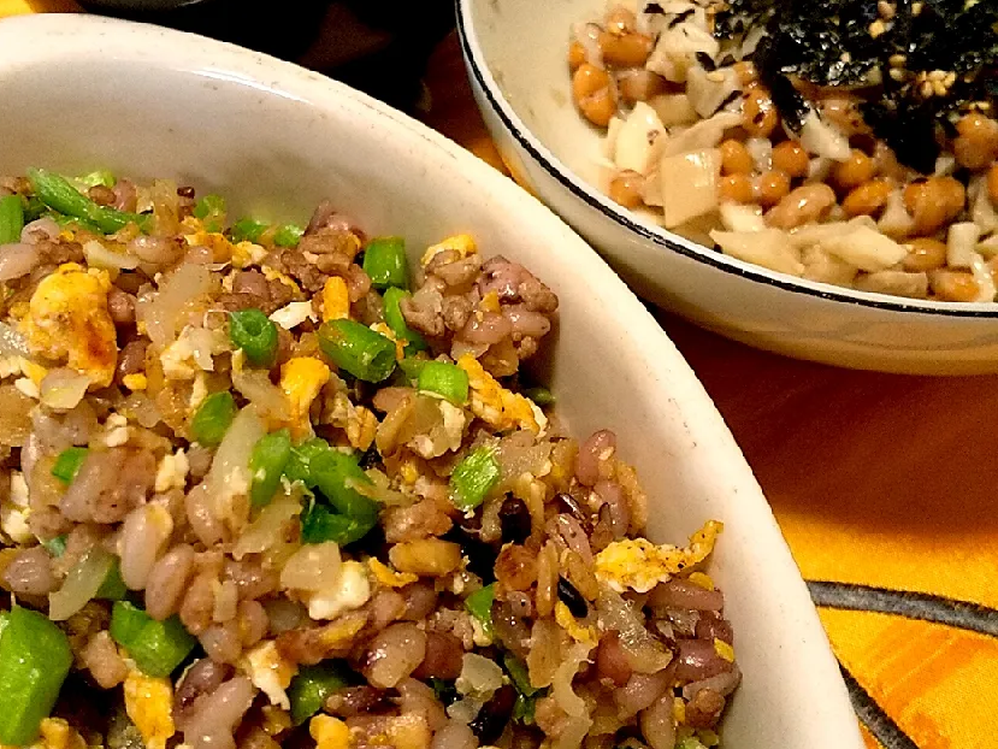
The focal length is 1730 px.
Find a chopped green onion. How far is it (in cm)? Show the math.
Position in the image: (24, 677)
Endpoints: (9, 743), (41, 614)
Size in the image = √((41 − 9)² + (743 − 614)²) = 133 px
Real size ≈ 1.6 cm
Distance from the camera = focal length × real size ÷ size in the image = 1730 × 1.6 ÷ 133 = 20.8 cm
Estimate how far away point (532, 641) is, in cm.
21.0
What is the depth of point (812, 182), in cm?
28.1
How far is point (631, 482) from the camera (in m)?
0.229
